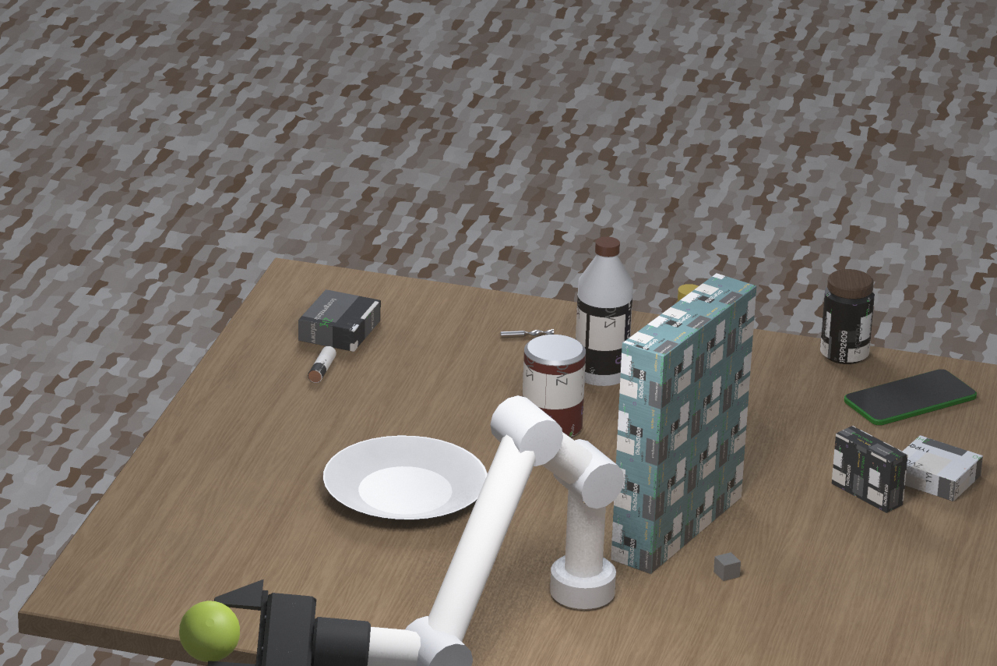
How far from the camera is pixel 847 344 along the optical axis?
170.32 inches

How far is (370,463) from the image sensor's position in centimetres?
407.5

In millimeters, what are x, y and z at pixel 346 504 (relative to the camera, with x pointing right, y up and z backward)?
(-175, -197, -3964)

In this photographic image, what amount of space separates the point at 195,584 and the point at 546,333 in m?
0.724

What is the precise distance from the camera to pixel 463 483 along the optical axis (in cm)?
403.8

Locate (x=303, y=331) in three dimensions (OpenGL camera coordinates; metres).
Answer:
(-0.246, 0.002, -4.348)

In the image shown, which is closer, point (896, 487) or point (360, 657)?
point (360, 657)

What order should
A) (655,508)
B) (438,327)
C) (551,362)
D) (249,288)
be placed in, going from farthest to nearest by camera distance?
(249,288) → (438,327) → (551,362) → (655,508)

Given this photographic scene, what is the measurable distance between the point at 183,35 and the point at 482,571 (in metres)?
4.095

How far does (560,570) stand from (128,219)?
120.88 inches

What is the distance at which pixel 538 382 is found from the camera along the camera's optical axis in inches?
162.06

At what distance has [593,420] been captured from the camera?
13.779ft

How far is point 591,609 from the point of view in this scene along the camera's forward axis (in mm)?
3825

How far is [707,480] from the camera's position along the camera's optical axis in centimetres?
395.2

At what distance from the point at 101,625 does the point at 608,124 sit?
359.0cm

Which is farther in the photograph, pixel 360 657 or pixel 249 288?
pixel 249 288

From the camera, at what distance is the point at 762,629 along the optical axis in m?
3.799

